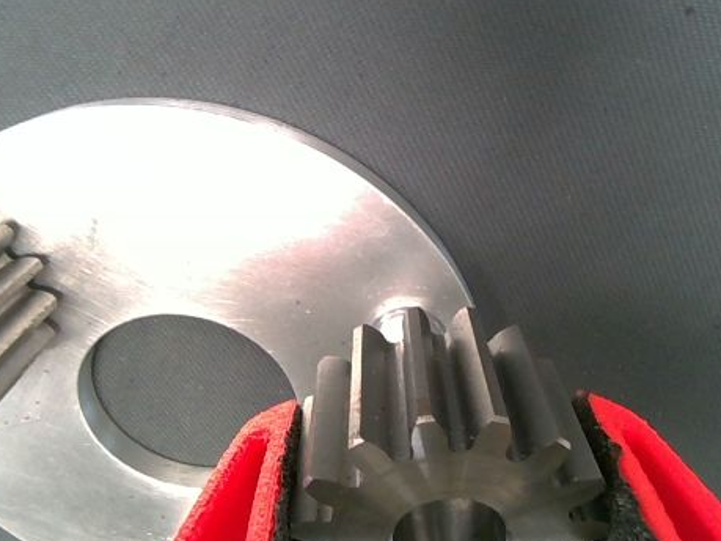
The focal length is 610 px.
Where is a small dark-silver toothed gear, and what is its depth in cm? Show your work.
Position in the image: (434, 489)
Edges: (302, 468), (600, 477)
Apparent span = √((600 − 302)² + (477 − 468)²) = 298 px
Physical span ≈ 3.7 cm
Distance from the camera = focal length × physical span ÷ apparent span = 610 × 3.7 ÷ 298 = 7.6 cm
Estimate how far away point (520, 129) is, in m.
0.113
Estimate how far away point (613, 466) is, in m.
0.077
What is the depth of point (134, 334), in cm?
13.6
